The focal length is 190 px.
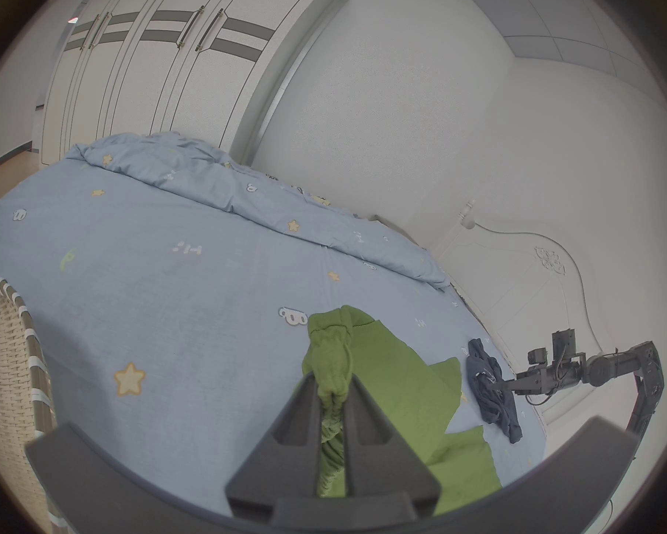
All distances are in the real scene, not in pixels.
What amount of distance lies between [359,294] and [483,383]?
44.2cm

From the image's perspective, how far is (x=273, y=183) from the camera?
2.217 ft

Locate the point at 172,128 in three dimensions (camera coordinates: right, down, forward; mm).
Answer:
(-766, -675, 613)

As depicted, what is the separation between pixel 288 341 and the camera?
262 mm

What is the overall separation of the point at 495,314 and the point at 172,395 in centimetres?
135.3

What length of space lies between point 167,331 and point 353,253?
1.820 feet

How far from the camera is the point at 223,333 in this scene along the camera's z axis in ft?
0.712

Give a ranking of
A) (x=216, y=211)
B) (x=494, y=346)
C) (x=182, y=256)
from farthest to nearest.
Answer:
1. (x=494, y=346)
2. (x=216, y=211)
3. (x=182, y=256)

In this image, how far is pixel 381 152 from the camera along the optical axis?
1.410m

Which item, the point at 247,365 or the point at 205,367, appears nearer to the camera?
the point at 205,367

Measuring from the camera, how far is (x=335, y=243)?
606mm

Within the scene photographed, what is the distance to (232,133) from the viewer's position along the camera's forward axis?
724 mm

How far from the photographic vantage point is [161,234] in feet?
0.884

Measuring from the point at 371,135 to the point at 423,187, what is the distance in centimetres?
71.6

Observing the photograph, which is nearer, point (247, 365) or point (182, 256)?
point (247, 365)

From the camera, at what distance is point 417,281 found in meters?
0.846

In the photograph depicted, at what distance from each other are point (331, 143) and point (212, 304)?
4.784 feet

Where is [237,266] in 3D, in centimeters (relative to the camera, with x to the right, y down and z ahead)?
(-17.6, -0.2, 32.5)

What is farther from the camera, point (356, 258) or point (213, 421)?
point (356, 258)

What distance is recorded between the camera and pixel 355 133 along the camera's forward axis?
128.6 cm

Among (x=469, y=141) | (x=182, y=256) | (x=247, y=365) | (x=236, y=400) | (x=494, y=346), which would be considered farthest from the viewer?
(x=469, y=141)

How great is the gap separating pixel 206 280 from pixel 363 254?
50.8 cm

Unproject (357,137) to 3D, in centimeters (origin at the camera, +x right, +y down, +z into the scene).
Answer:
(19.4, -100.1, 130.6)
